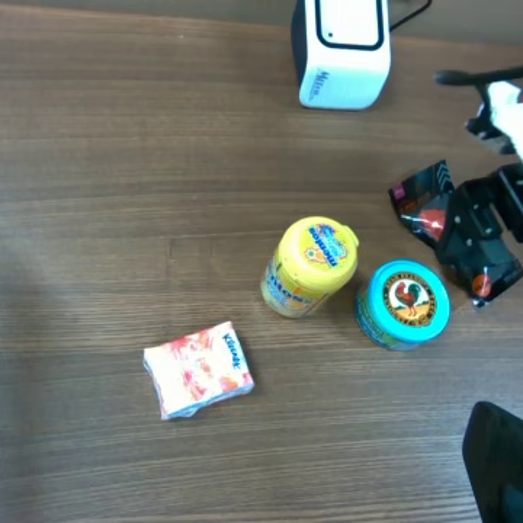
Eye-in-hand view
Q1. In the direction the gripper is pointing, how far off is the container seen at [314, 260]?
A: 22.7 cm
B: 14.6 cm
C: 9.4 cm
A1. A

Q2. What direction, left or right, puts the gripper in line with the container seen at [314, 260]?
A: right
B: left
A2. A

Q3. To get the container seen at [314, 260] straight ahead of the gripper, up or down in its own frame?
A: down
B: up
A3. A

